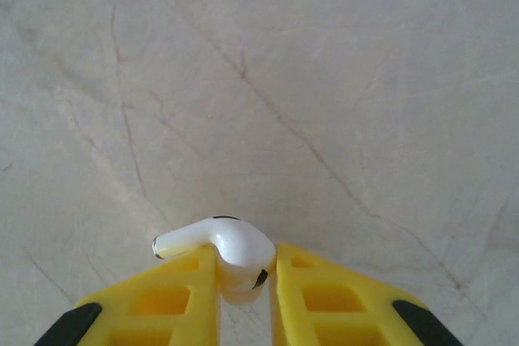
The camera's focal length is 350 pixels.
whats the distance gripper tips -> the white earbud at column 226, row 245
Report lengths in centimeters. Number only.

1.1

